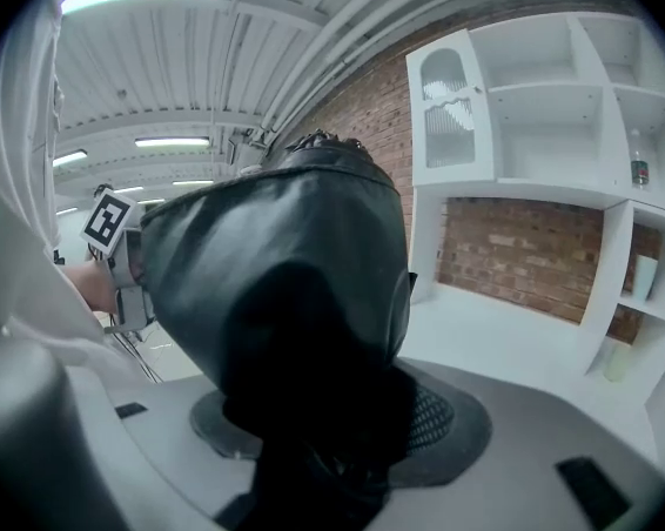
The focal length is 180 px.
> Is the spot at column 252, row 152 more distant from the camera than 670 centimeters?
no
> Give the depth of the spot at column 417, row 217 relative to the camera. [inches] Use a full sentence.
From where the picture was taken, the spot at column 417, row 217 is about 25.6 inches away.
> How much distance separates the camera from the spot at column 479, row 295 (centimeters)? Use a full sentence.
The distance between the lens and the spot at column 479, row 295 is 65.0 centimeters.
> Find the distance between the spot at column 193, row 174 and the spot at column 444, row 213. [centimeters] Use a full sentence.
The estimated distance from the spot at column 444, row 213 to the spot at column 193, row 174 is 530.1 centimeters.
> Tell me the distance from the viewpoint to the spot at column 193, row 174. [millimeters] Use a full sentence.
Relative to the camera, the spot at column 193, row 174 sits at a depth of 3571 millimeters.
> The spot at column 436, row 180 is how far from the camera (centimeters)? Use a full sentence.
From the lens, the spot at column 436, row 180 is about 53.3 centimeters away.
